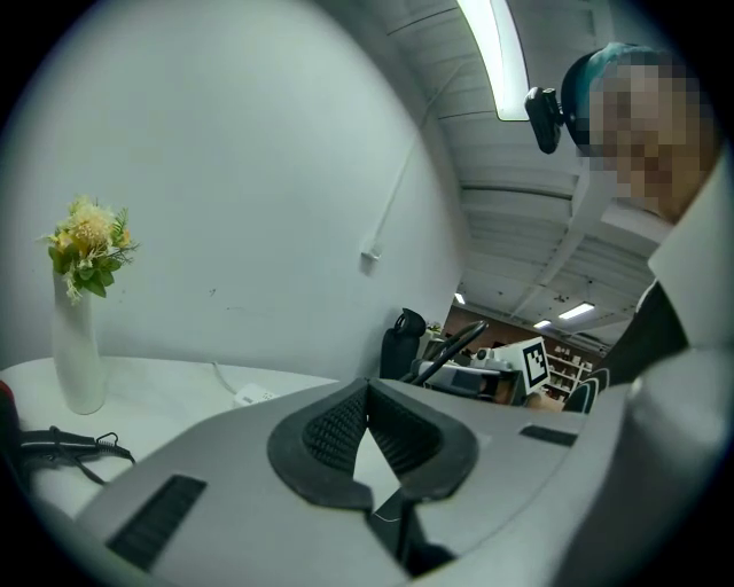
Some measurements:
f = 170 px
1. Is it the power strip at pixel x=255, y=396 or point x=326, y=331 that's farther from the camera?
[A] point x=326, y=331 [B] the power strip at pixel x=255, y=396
A
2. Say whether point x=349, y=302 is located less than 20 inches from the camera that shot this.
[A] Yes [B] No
B
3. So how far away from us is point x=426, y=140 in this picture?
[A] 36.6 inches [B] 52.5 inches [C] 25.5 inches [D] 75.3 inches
A
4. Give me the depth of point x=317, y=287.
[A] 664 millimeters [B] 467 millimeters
A
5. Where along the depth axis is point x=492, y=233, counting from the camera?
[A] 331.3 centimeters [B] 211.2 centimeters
B
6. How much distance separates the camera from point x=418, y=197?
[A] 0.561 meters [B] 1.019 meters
B
